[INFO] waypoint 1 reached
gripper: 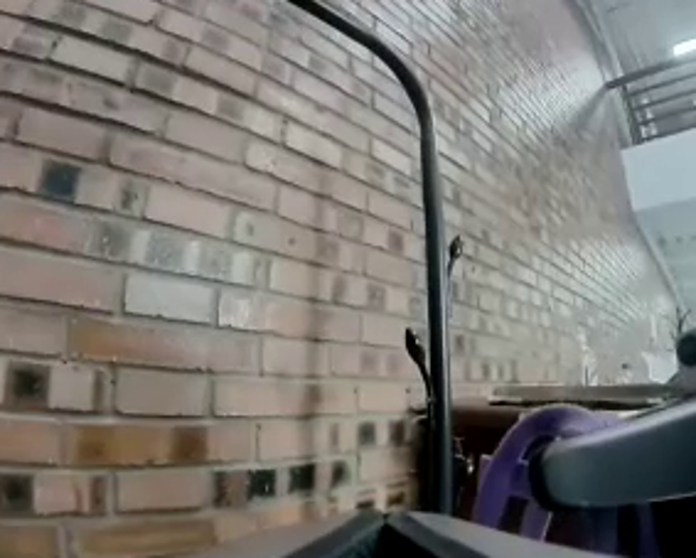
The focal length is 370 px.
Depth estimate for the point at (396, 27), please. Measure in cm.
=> 92.4 centimetres.
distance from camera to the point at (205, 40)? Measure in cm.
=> 57.0 centimetres.
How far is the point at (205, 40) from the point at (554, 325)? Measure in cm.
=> 130.1 centimetres.
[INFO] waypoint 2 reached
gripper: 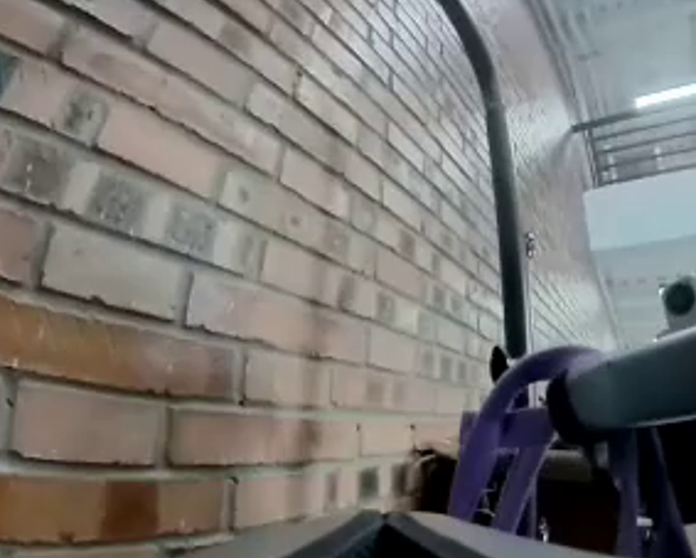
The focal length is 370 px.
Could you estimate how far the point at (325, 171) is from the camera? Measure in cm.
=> 50.0 centimetres.
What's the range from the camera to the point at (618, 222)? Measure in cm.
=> 298.0 centimetres.
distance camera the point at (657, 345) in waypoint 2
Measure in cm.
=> 9.1 centimetres.
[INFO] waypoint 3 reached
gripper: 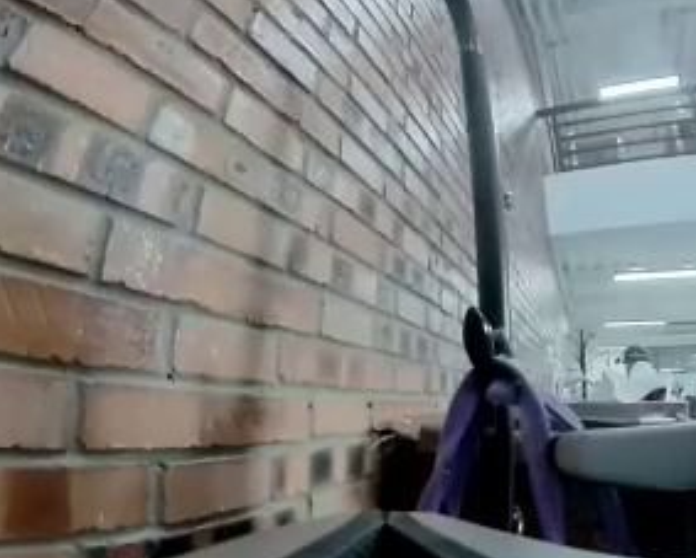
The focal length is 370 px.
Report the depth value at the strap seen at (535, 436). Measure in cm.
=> 18.6 centimetres.
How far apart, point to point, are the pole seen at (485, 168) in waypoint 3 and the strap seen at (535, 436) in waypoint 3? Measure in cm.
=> 21.2 centimetres.
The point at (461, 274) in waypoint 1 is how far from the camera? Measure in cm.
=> 87.9 centimetres.
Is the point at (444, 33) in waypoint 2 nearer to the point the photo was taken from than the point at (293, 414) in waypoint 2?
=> No.
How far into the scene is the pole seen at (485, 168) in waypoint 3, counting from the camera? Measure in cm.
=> 29.2 centimetres.
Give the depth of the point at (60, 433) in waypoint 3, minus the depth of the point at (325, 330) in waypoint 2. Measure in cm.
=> -23.7 centimetres.
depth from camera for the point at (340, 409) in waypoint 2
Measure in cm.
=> 44.3 centimetres.
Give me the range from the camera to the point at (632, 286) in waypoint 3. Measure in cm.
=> 398.1 centimetres.
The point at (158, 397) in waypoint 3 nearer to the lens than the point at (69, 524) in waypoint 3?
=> No.
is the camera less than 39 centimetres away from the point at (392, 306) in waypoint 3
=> No.
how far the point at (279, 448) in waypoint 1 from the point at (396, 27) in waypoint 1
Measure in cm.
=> 104.6 centimetres.
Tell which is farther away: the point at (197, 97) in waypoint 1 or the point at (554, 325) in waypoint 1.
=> The point at (554, 325) in waypoint 1.
